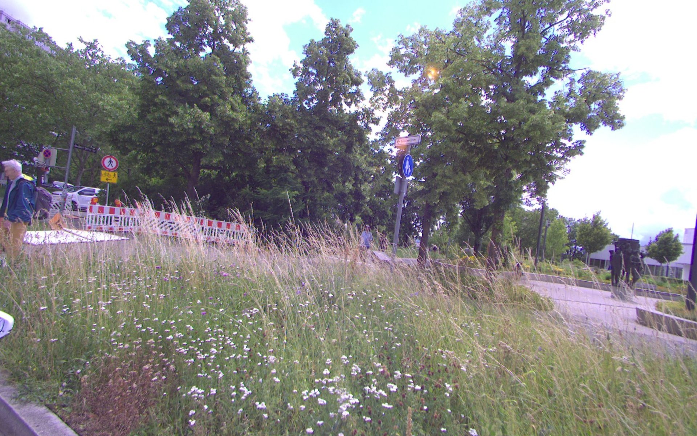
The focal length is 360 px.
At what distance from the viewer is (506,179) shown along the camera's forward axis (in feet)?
39.5

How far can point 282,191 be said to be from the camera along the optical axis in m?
16.6

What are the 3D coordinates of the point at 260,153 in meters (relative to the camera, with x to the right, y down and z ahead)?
(-4.75, -3.79, 19.09)

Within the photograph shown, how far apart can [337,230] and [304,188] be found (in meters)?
3.07

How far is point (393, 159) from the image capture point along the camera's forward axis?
16.3m

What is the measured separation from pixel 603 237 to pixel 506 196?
2577 centimetres

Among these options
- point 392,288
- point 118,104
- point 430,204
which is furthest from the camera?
point 118,104

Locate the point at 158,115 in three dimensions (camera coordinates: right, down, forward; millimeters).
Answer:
(-8214, -4606, 15323)

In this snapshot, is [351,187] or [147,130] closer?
[147,130]

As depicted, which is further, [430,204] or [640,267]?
[640,267]

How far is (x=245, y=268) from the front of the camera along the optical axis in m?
4.92

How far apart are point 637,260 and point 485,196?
12.1 meters

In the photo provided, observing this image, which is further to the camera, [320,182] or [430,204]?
[320,182]

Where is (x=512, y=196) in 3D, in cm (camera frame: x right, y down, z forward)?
(520, -98, 1150)

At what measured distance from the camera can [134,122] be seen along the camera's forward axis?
16.0 m

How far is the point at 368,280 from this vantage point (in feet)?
15.8

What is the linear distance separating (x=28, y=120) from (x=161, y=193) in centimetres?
1693

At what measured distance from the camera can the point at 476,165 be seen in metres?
13.9

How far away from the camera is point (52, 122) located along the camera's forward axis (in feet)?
88.2

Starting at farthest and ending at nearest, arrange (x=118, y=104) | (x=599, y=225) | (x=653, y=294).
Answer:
(x=599, y=225) → (x=653, y=294) → (x=118, y=104)

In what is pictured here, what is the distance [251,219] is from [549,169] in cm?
1277

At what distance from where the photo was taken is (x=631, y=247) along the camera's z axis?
20.3 meters

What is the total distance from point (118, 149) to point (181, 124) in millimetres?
4780
